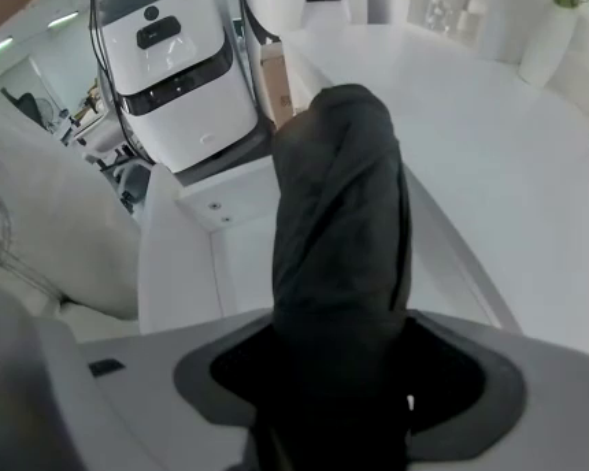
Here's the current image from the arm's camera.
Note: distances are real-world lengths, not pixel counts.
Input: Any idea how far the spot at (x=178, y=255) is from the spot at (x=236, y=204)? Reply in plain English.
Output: The actual distance between the spot at (x=178, y=255) and the spot at (x=236, y=204) is close to 3.5 in.
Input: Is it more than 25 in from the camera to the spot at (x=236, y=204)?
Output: No.
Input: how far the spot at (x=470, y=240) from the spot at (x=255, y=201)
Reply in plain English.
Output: Taking depth into account, the spot at (x=470, y=240) and the spot at (x=255, y=201) are 9.3 in apart.
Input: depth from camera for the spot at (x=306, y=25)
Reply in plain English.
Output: The range from the camera to the spot at (x=306, y=25) is 22.6 in.
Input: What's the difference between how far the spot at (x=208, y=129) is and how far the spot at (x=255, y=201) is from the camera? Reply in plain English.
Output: The depth offset of the spot at (x=208, y=129) relative to the spot at (x=255, y=201) is 24.4 in.
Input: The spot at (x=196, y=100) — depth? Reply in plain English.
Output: The distance between the lens and the spot at (x=196, y=100) is 30.1 in.
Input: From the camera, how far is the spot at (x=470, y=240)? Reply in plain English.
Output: Measured from the camera, the spot at (x=470, y=240) is 3.9 in away.
